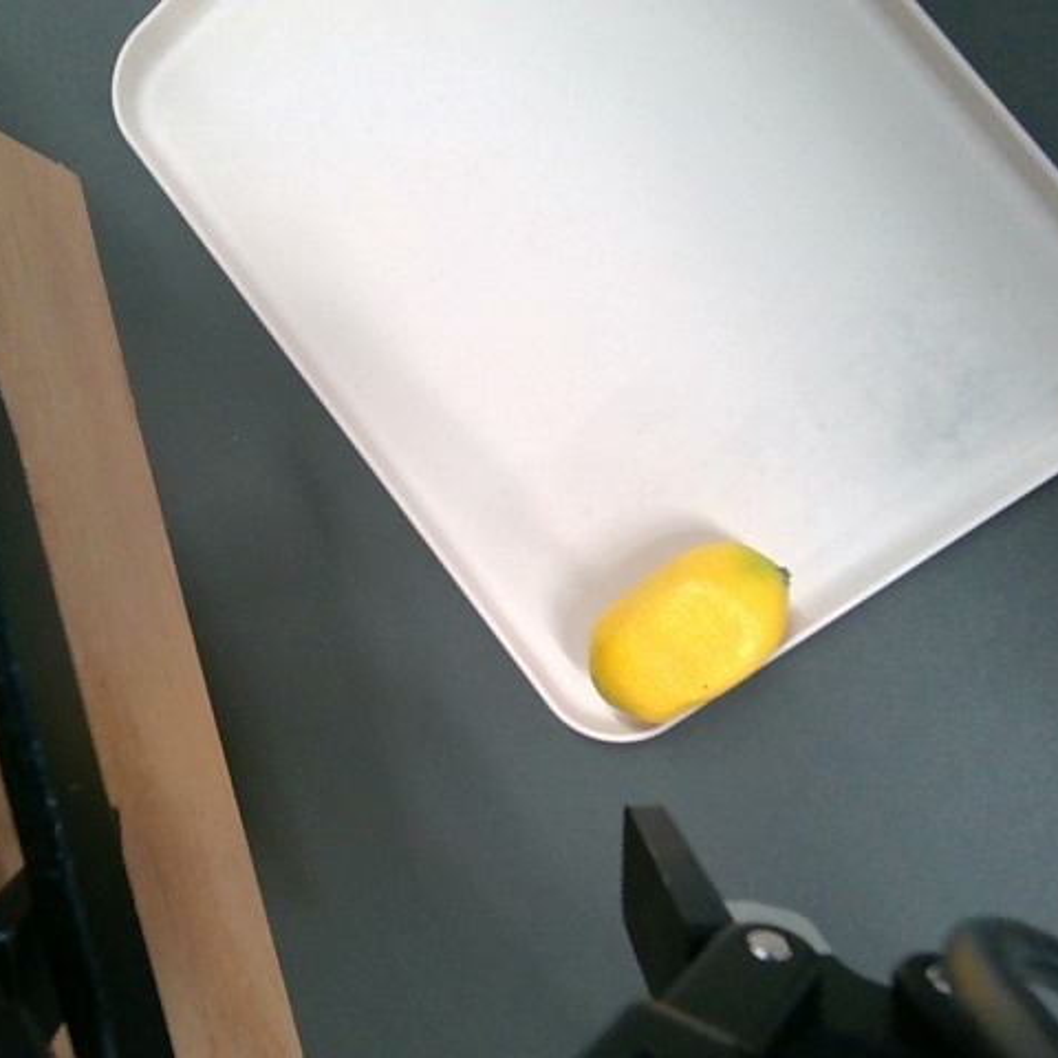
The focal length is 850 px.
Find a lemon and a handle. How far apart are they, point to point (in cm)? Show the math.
Lemon: at (699, 627), depth ≈ 31.6 cm
Handle: at (67, 827), depth ≈ 10.9 cm
Difference in the image plane ≈ 15.0 cm
Depth difference = 31.6 - 10.9 = 20.7 cm
Distance = √(difference in the image plane² + depth difference²) = √(15.0² + 20.7²) = 25.6 cm
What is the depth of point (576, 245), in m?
0.35
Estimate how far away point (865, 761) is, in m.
0.35
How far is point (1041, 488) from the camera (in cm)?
32.6
